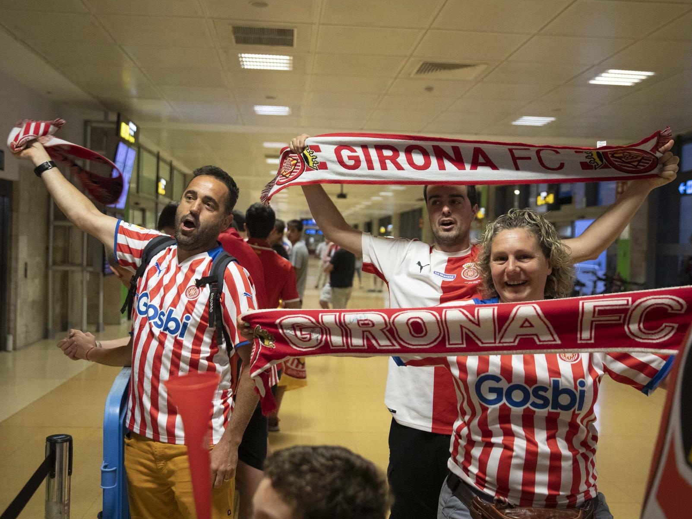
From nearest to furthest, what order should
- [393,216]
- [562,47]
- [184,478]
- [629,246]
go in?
[184,478] → [562,47] → [629,246] → [393,216]

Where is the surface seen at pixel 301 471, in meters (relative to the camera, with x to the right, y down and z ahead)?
(-0.07, 0.32, 0.89)

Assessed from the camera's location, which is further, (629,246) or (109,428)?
(629,246)

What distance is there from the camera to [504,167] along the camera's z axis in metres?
2.12

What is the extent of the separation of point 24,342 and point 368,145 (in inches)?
289

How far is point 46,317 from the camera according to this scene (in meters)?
8.56

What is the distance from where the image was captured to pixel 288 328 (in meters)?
1.48

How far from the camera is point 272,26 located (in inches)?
209

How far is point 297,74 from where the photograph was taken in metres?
6.84

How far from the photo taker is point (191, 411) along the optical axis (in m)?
0.87

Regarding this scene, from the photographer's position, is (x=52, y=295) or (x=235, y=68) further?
(x=52, y=295)

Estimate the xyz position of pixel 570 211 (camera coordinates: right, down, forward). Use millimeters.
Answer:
(4609, -983, 12360)

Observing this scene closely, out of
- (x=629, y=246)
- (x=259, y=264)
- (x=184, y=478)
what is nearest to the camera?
(x=184, y=478)

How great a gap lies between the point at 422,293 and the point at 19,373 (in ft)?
19.1

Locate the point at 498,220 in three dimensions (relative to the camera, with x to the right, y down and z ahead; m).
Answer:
(0.44, -0.11, 1.72)

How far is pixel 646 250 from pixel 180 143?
29.3ft

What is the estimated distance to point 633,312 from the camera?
4.30ft

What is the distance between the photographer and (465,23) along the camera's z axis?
515 centimetres

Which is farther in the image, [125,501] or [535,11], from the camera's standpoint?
[535,11]

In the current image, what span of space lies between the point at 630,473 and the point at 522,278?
3.20m

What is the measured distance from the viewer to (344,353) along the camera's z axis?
57.1 inches

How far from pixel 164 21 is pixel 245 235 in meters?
2.08

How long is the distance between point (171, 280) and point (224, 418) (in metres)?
0.49
